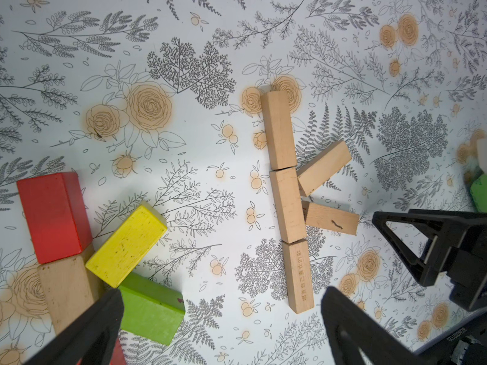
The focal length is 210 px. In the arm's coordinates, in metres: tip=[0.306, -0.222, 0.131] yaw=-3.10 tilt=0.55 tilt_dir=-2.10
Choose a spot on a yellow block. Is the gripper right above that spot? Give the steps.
Yellow block: pixel (134, 238)
Where the gripper would land: (182, 235)
Offset right in the picture ≈ -0.043 m
Offset up in the picture ≈ 0.008 m
Picture right, in the arm's axes = (cos(yaw), sin(yaw)) = (cos(-3.10), sin(-3.10)) = (-0.999, -0.042)
Picture up, in the arm's axes = (-sin(yaw), cos(yaw)) = (0.042, -0.999)
Move = offset right · picture right + offset up · picture up = -0.043 · (-0.999, -0.042) + 0.008 · (0.042, -0.999) = (0.043, -0.006) m
Target = tip + move = (0.306, -0.222) + (0.043, -0.006) = (0.349, -0.228) m
Distance to move = √(0.043² + (-0.006)²) = 0.043 m
Lined up (within 0.02 m)? 0.043 ≥ 0.02, so no
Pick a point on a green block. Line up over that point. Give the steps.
Green block: pixel (154, 304)
Where the gripper would land: (182, 235)
Offset right in the picture ≈ -0.028 m
Offset up in the picture ≈ -0.045 m
Picture right, in the arm's axes = (cos(yaw), sin(yaw)) = (cos(-3.10), sin(-3.10)) = (-0.999, -0.042)
Picture up, in the arm's axes = (-sin(yaw), cos(yaw)) = (0.042, -0.999)
Move = offset right · picture right + offset up · picture up = -0.028 · (-0.999, -0.042) + (-0.045) · (0.042, -0.999) = (0.026, 0.046) m
Target = tip + move = (0.306, -0.222) + (0.026, 0.046) = (0.332, -0.176) m
Distance to move = √(0.026² + 0.046²) = 0.053 m
Lined up already (within 0.02 m)? 0.053 ≥ 0.02, so no
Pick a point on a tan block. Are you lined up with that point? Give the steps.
Tan block: pixel (284, 178)
Where the gripper would land: (182, 235)
Offset right in the picture ≈ 0.104 m
Offset up in the picture ≈ 0.052 m
Picture right, in the arm's axes = (cos(yaw), sin(yaw)) = (cos(-3.10), sin(-3.10)) = (-0.999, -0.042)
Picture up, in the arm's axes = (-sin(yaw), cos(yaw)) = (0.042, -0.999)
Move = offset right · picture right + offset up · picture up = 0.104 · (-0.999, -0.042) + 0.052 · (0.042, -0.999) = (-0.102, -0.056) m
Target = tip + move = (0.306, -0.222) + (-0.102, -0.056) = (0.204, -0.278) m
Distance to move = √((-0.102)² + (-0.056)²) = 0.116 m
Lined up (within 0.02 m)? 0.116 ≥ 0.02, so no
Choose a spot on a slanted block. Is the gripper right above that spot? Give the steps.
Slanted block: pixel (50, 194)
Where the gripper would land: (182, 235)
Offset right in the picture ≈ -0.097 m
Offset up in the picture ≈ 0.042 m
Picture right, in the arm's axes = (cos(yaw), sin(yaw)) = (cos(-3.10), sin(-3.10)) = (-0.999, -0.042)
Picture up, in the arm's axes = (-sin(yaw), cos(yaw)) = (0.042, -0.999)
Move = offset right · picture right + offset up · picture up = -0.097 · (-0.999, -0.042) + 0.042 · (0.042, -0.999) = (0.099, -0.038) m
Target = tip + move = (0.306, -0.222) + (0.099, -0.038) = (0.405, -0.260) m
Distance to move = √(0.099² + (-0.038)²) = 0.106 m
Lined up (within 0.02 m)? 0.106 ≥ 0.02, so no
